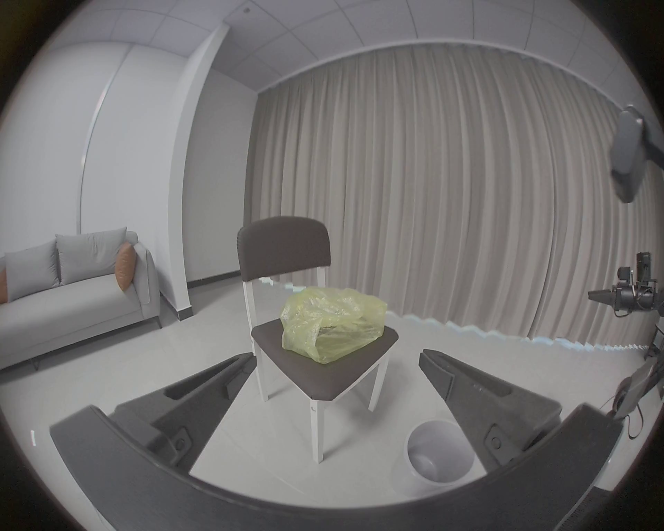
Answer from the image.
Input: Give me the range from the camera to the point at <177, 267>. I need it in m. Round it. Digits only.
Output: 1.1
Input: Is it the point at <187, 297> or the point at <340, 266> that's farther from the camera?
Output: point at <340, 266>
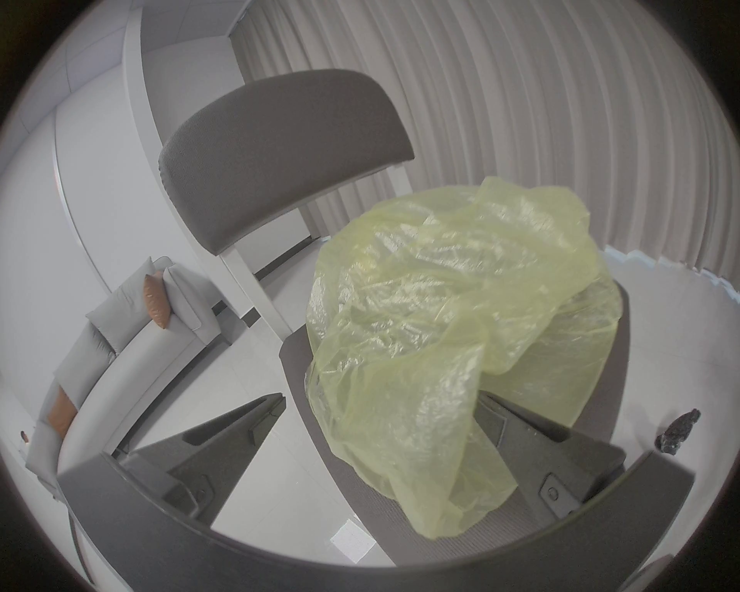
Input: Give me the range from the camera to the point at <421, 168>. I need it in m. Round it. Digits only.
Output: 1.2
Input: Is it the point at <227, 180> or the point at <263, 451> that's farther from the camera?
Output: point at <263, 451>
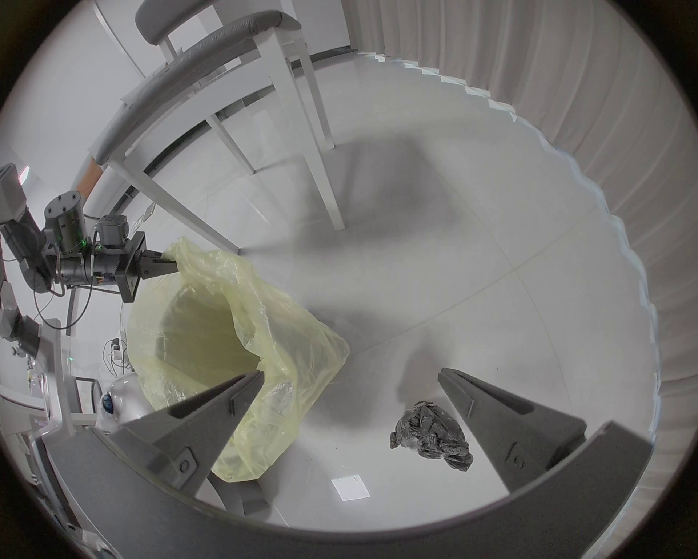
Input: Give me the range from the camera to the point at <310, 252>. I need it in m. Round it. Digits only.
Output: 0.5
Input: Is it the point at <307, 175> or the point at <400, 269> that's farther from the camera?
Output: point at <307, 175>
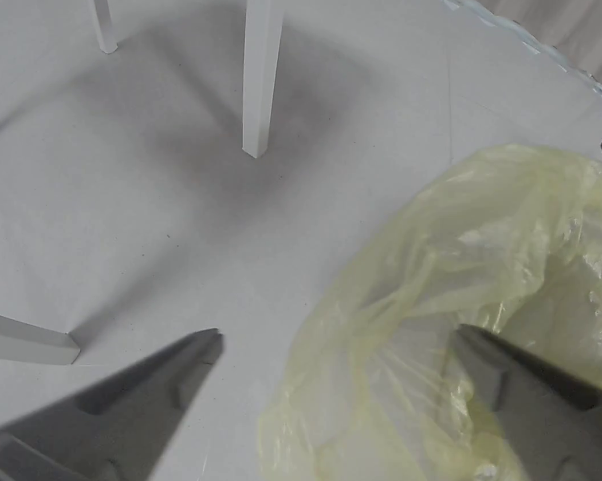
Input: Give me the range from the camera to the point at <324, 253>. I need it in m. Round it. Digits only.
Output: 0.4
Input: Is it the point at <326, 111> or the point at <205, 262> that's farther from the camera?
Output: point at <326, 111>
